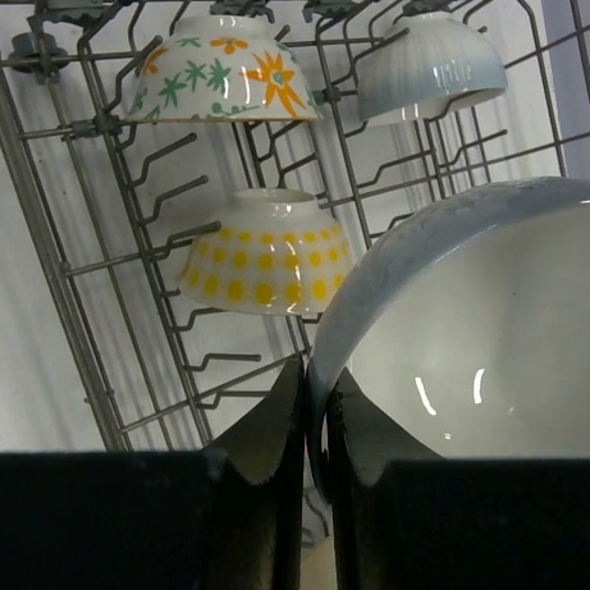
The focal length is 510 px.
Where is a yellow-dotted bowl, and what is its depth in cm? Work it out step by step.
Position in the image: (277, 257)
Edge pixels: (191, 252), (350, 252)
Apparent span = 350 − 191 = 159 px
Actual span ≈ 9.5 cm
Depth = focal length × actual span ÷ apparent span = 510 × 9.5 ÷ 159 = 30.5 cm
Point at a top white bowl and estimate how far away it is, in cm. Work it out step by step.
Position in the image: (442, 64)
Edge pixels: (359, 77), (496, 54)
Apparent span = √((496 − 359)² + (77 − 54)²) = 139 px
Actual span ≈ 10.3 cm
Depth = focal length × actual span ÷ apparent span = 510 × 10.3 ÷ 139 = 37.8 cm
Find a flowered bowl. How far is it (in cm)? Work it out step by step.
Position in the image: (219, 71)
Edge pixels: (142, 68), (298, 68)
Apparent span = 298 − 142 = 156 px
Actual span ≈ 8.7 cm
Depth = focal length × actual span ÷ apparent span = 510 × 8.7 ÷ 156 = 28.4 cm
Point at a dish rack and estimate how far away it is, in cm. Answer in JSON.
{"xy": [114, 192], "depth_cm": 35.8}
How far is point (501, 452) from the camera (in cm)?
17.4
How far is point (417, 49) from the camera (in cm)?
36.0
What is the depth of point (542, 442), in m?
0.172
